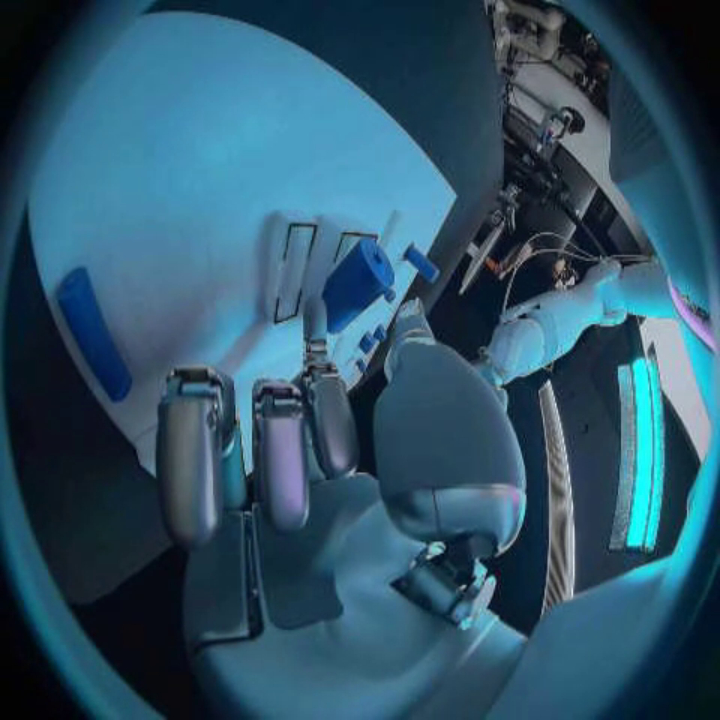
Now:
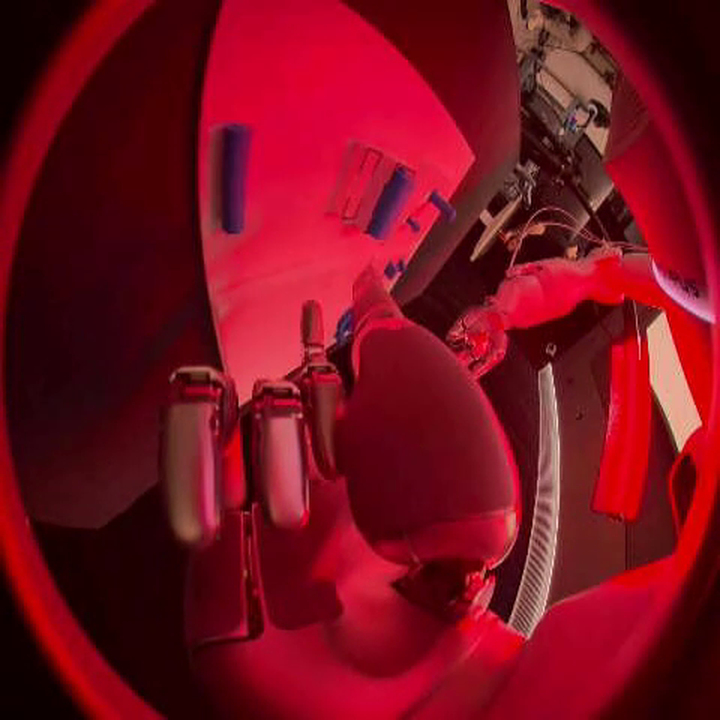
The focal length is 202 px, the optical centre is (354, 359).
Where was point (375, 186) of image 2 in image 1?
[317, 272]
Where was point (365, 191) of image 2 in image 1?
[302, 282]
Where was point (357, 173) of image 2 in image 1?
[282, 264]
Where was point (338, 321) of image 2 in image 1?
hidden
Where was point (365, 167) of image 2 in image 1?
[291, 253]
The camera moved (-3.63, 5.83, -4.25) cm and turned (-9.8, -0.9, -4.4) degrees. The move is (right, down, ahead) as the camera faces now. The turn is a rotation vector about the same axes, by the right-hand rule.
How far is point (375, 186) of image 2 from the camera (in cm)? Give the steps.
Same point in image 1: (317, 272)
Lens distortion: too large to triangulate
Estimated depth: about 15.6 cm
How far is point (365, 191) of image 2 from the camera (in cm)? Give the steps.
Same point in image 1: (302, 282)
Lens distortion: too large to triangulate
Estimated depth: about 15.6 cm
